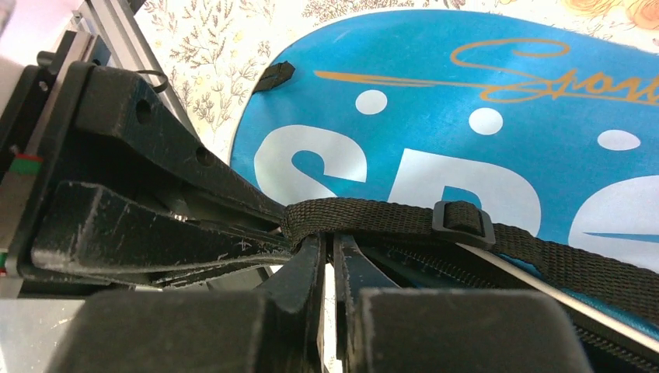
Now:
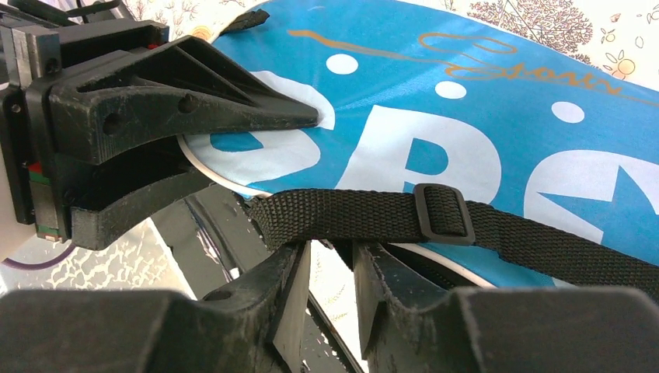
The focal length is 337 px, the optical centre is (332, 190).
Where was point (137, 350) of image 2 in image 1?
on the gripper
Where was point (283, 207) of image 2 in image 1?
moved
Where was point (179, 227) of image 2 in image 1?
hidden
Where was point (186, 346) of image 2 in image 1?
on the gripper
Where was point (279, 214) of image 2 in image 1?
moved
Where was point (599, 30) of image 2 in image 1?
out of view
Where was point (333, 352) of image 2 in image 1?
out of view
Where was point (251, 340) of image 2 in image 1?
on the gripper
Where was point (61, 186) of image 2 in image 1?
moved
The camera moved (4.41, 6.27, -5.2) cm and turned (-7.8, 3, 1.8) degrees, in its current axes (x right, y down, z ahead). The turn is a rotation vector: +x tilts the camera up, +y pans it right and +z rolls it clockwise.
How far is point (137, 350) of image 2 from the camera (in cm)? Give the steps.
Match in image 1: it moves with the camera, so can't triangulate
Depth ≈ 3.0 cm
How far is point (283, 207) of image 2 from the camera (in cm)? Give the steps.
Match in image 1: it moved, so can't triangulate
Depth ≈ 12.3 cm
